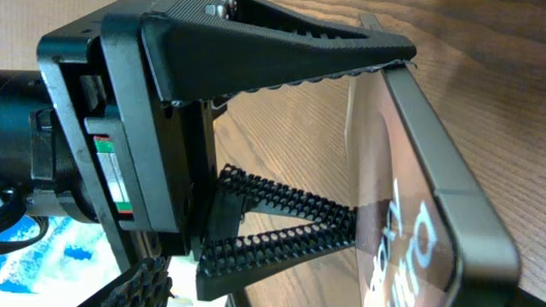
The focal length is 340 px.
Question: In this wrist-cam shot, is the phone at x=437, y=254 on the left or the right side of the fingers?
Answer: right

